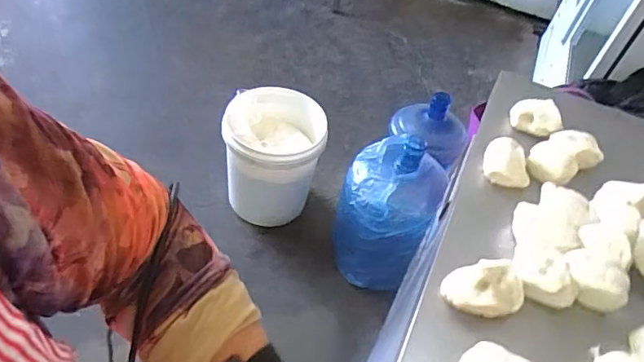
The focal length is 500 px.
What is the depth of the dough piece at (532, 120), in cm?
82.3
